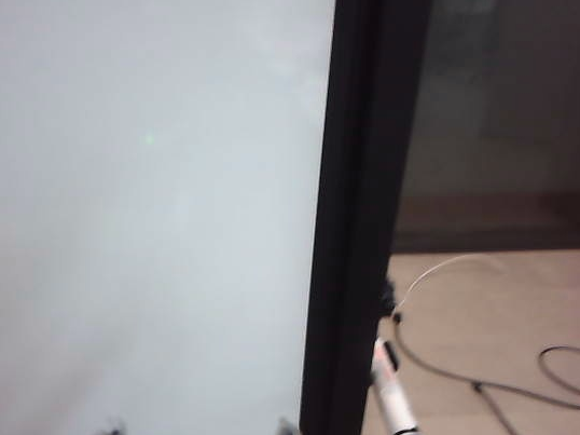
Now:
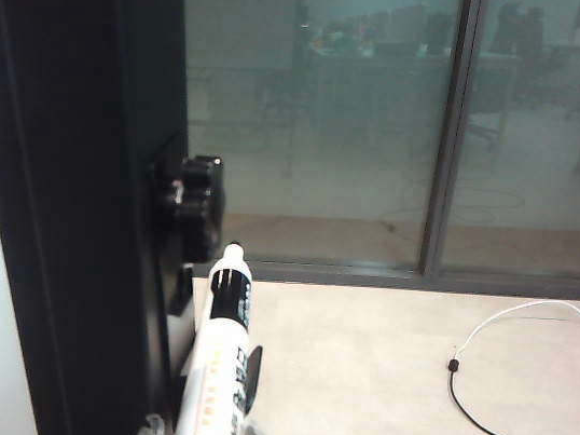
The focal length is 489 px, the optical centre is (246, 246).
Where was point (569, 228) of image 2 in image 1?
[481, 192]
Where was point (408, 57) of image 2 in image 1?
hidden
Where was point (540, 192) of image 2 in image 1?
[457, 164]
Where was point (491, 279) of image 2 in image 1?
[421, 240]
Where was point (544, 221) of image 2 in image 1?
[461, 188]
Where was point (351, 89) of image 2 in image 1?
hidden
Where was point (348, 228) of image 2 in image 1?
hidden
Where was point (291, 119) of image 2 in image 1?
hidden
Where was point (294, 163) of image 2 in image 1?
hidden
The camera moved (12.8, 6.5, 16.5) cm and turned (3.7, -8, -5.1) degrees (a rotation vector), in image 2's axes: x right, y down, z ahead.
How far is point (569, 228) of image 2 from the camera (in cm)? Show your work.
Match in image 1: (481, 192)
Lens distortion: small
Without the rotation = (481, 192) rotated by (-3.7, 8, 5.1) degrees = (573, 247)
Shift in y = 247 - 228 = 19 px
Pixels from centre = 247 - 246 = 1 px
Depth = (focal length · move down - pixels from centre · move ahead) / shift = (489 · 6.5 - 1 · 16.5) / 19 = (3178.5 - 16.5) / 19 = 3162 / 19 = 166.4 cm
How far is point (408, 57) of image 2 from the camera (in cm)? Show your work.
Match in image 1: hidden, so can't triangulate
Depth by eye ≈ 145.5 cm
